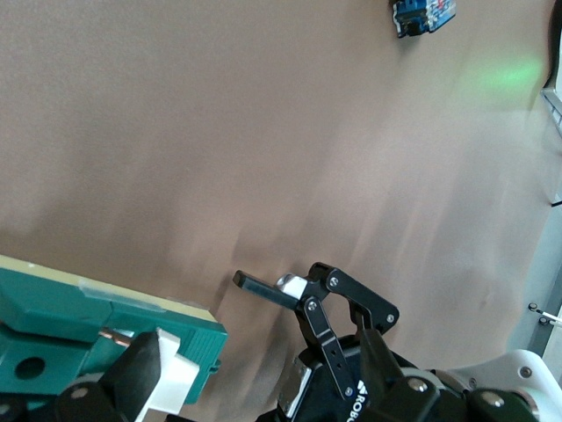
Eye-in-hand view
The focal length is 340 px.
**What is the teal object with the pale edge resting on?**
The teal object is on the plain brownish surface.

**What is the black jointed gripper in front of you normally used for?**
Grasping and holding objects

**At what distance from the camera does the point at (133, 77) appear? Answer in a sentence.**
The range from the camera to the point at (133, 77) is 16.2cm.

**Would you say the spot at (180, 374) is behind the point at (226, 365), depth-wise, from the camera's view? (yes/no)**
no

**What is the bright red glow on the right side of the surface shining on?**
The glow is green, not red, and it falls on the brownish surface.

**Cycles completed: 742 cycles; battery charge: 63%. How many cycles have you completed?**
I have completed 742 cycles.

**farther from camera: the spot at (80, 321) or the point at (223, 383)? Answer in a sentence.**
Between the spot at (80, 321) and the point at (223, 383), the more distant from the lens is the point at (223, 383).

